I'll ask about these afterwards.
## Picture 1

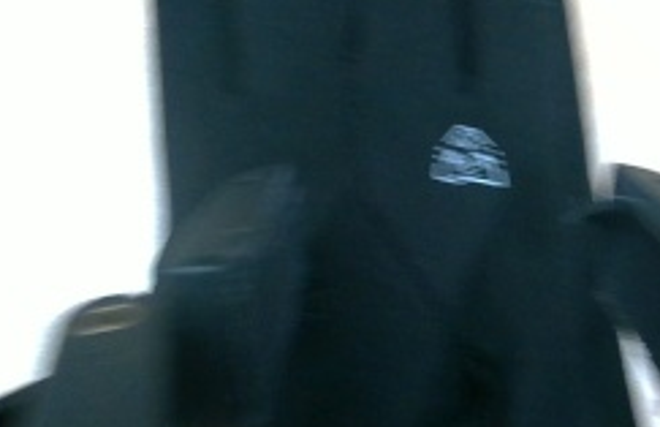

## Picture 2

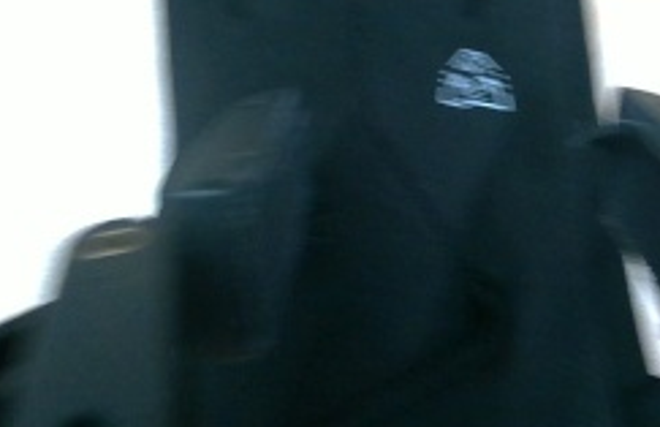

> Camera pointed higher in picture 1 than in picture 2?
Yes.
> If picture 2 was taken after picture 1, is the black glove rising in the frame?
Yes.
